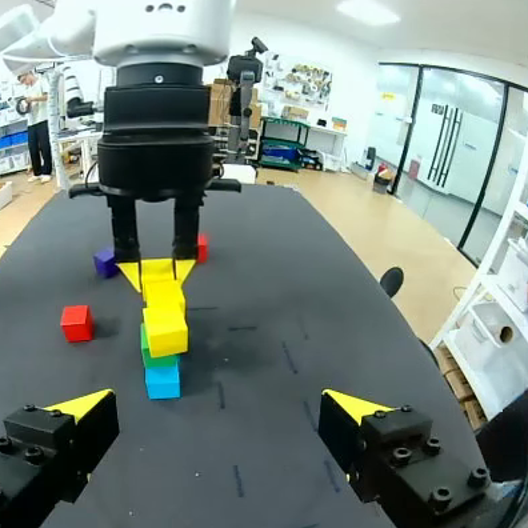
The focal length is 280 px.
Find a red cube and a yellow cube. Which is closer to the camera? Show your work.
Red cube: pixel (76, 322), depth ≈ 27.5 cm
Yellow cube: pixel (164, 324), depth ≈ 21.1 cm
Depths: 21.1 < 27.5
Answer: yellow cube
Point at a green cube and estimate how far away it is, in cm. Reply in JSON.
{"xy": [164, 364], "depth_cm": 24.3}
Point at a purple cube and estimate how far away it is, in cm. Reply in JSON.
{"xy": [106, 262], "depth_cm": 36.5}
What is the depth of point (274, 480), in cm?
20.0
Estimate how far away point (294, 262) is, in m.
0.46
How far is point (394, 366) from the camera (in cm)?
30.4
